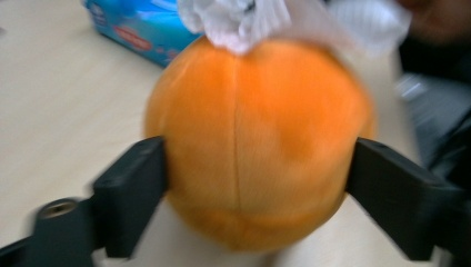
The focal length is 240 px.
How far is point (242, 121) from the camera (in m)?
0.08
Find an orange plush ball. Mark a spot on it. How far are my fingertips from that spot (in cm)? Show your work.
Where the fingertips would meet: at (256, 149), depth ≈ 11.4 cm
Orange plush ball: at (260, 116), depth ≈ 8.2 cm
Ahead = object depth − fingertip depth = 8.2 − 11.4 = -3.2 cm
Right of the fingertips ≈ -0.1 cm
Down from the fingertips ≈ -1.3 cm
Distance = √(ahead² + right² + down²) = √((-3.2)² + (-0.1)² + (-1.3)²) = 3.5 cm
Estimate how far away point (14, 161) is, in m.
0.18
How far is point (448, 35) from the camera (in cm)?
17.3
